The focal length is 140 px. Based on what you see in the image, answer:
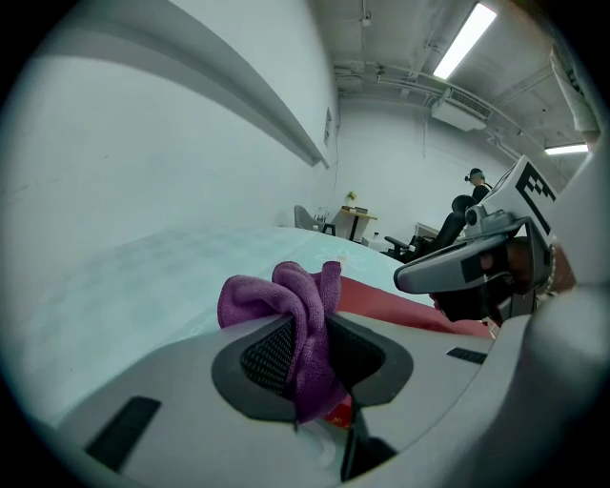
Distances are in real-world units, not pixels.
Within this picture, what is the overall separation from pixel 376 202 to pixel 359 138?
122.9 centimetres

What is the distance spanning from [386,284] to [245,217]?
848mm

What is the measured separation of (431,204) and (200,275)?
3283mm

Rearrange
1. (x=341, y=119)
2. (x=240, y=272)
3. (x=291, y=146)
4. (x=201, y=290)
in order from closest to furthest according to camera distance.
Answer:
(x=201, y=290) → (x=240, y=272) → (x=291, y=146) → (x=341, y=119)

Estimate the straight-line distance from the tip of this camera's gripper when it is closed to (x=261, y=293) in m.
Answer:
0.045

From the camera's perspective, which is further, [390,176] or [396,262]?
[390,176]

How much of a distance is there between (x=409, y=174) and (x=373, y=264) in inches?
108.16

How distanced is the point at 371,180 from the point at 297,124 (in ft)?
6.287

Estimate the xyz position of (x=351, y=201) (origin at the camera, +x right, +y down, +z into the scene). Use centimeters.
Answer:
(85.9, -77.6, 255.9)

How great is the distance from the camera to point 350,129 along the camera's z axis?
2.188m

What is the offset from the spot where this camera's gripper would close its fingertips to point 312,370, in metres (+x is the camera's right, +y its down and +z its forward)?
(-0.003, 0.041, -0.024)

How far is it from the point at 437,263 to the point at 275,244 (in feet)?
1.342

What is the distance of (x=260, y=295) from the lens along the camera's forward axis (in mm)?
110

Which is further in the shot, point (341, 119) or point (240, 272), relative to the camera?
point (341, 119)

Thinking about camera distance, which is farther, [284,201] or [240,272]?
[284,201]

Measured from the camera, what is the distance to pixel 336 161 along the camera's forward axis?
7.967ft

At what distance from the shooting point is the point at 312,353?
9.1 cm

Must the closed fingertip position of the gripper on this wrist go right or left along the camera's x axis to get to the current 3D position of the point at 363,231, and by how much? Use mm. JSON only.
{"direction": "right", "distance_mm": 1114}

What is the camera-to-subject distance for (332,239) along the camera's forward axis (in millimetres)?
564

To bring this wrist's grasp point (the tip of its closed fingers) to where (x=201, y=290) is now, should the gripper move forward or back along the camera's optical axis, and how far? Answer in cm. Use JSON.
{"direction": "forward", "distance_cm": 10.5}

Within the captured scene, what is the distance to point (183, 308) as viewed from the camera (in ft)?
0.555

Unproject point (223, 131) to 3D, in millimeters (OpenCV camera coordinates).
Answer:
(-381, -526, 519)

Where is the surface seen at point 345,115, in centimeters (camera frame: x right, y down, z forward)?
(75.8, -239.4, 212.7)

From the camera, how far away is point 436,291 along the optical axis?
3.63 inches

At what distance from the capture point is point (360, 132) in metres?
2.159

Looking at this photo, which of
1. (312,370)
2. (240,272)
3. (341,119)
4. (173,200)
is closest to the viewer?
(312,370)

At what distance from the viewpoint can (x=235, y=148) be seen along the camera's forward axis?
63.1 cm
